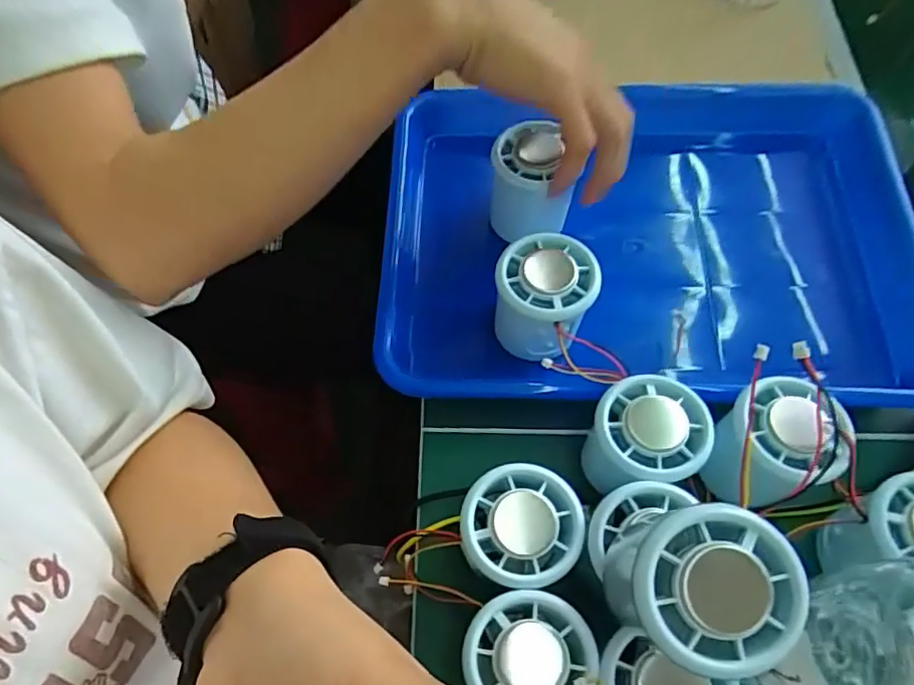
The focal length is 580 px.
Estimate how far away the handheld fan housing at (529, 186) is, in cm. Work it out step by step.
Opposite edges: (529, 120), (529, 235)
Real size ≈ 7.4 cm
Size in pixels = 235 − 120 = 115 px
Distance = focal length × real size / size in pixels = 580 × 7.4 / 115 = 37.3 cm
